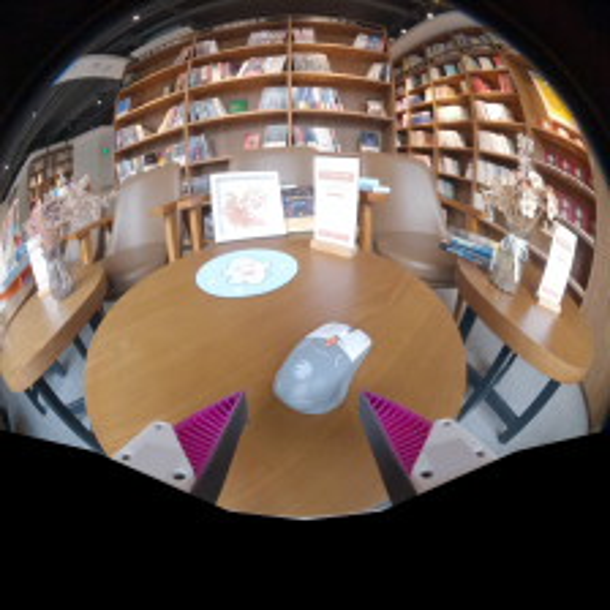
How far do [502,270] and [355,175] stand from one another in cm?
38.5

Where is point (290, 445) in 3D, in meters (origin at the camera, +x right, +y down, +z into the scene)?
(-0.013, 0.121, 0.179)

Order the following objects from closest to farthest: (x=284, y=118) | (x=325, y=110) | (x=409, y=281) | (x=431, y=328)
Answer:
(x=431, y=328) < (x=409, y=281) < (x=325, y=110) < (x=284, y=118)

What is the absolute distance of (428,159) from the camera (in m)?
2.49

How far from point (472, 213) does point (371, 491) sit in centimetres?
119.2

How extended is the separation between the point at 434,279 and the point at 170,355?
0.80m

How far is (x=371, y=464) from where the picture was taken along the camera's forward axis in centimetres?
16.0

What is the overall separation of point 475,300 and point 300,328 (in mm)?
379

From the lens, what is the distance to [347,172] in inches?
16.72

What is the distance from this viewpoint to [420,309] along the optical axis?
347 mm

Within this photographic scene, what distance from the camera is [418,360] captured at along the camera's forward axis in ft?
0.85

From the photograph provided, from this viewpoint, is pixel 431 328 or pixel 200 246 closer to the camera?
pixel 431 328

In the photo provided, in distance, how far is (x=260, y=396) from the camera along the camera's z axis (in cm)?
22.3

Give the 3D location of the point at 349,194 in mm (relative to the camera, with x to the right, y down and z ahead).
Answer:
(91, -223, 445)

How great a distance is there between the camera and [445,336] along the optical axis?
29.2cm

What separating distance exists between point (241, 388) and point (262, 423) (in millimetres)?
49

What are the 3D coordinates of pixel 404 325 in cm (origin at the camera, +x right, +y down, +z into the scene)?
(13.9, 3.0, 31.5)

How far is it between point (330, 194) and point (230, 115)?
1682 mm

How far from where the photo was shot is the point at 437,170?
7.707 feet

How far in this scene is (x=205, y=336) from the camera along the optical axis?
29.5cm

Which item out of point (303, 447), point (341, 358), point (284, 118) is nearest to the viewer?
point (303, 447)

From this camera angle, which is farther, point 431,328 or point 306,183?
point 306,183

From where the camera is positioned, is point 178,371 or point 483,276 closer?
point 178,371
